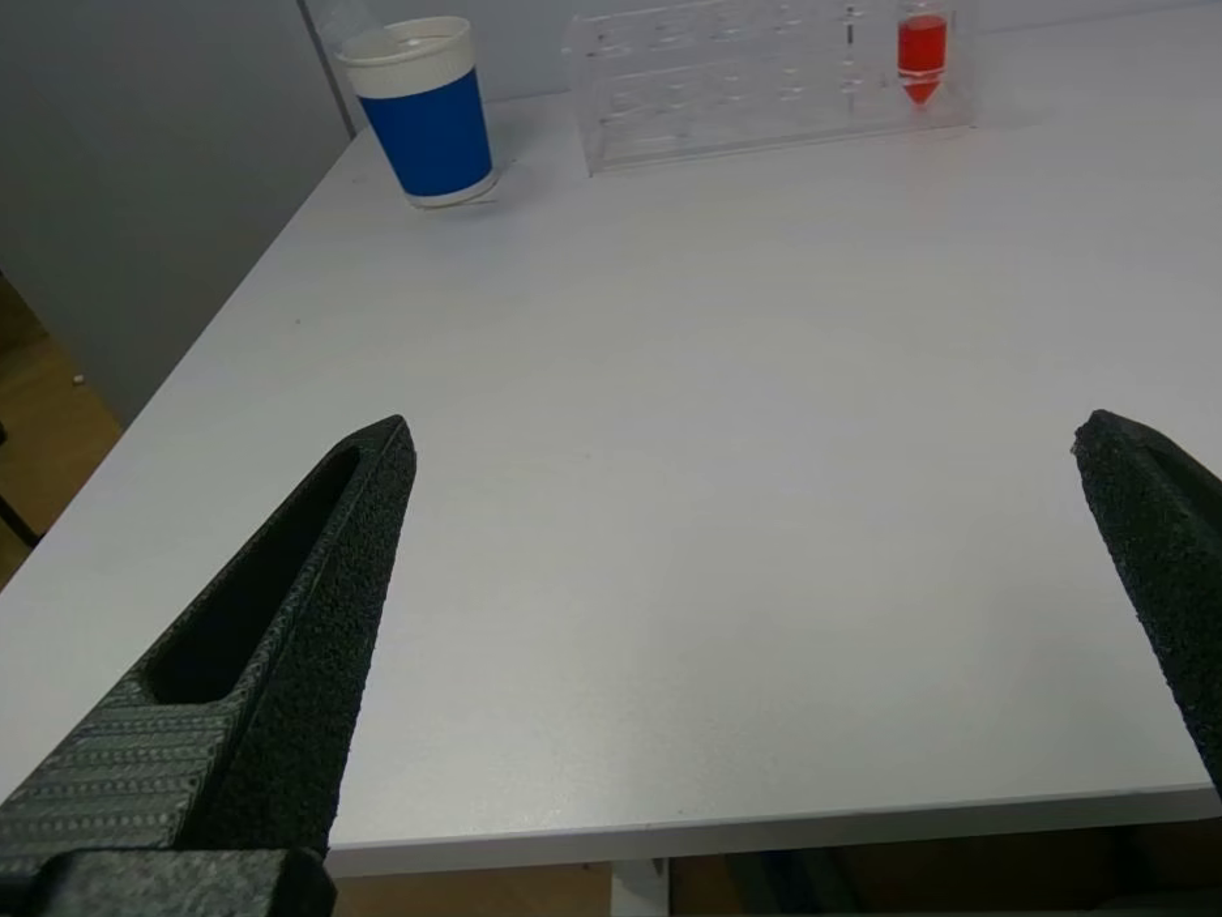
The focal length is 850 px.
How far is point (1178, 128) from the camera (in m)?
0.477
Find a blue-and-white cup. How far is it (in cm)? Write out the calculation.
Position in the image: (424, 111)
Endpoints: (368, 124), (482, 102)
Size in pixels = √((482 − 368)² + (124 − 102)²) = 116 px
Physical size ≈ 7.0 cm
Depth = focal length × physical size / size in pixels = 850 × 7.0 / 116 = 51.3 cm
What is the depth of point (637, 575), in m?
0.287
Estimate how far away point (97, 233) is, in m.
0.850
